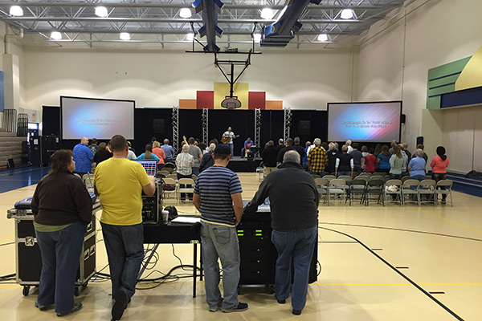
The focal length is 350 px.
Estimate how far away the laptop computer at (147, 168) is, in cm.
387.7
